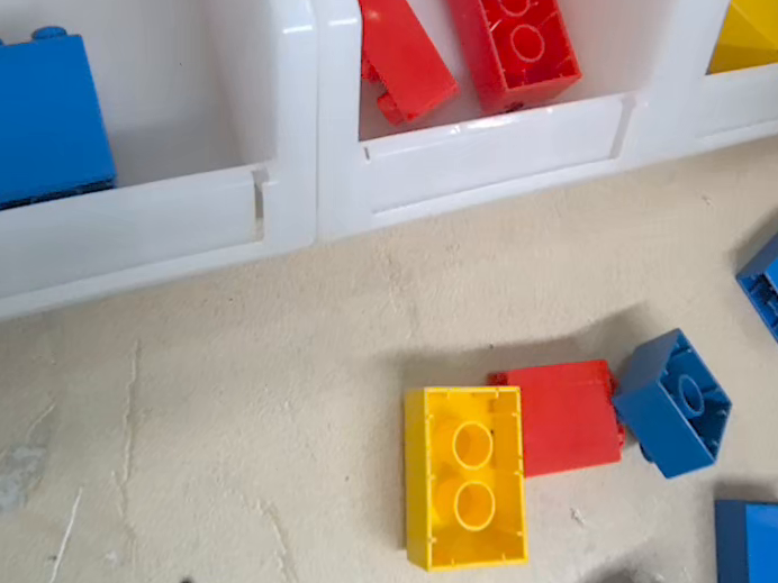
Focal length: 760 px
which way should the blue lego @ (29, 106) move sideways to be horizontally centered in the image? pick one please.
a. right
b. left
a
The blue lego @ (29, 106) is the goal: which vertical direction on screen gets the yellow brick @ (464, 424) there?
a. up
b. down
a
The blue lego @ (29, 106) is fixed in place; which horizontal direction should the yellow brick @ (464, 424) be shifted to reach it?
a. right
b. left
b
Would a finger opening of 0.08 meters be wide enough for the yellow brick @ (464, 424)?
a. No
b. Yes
b
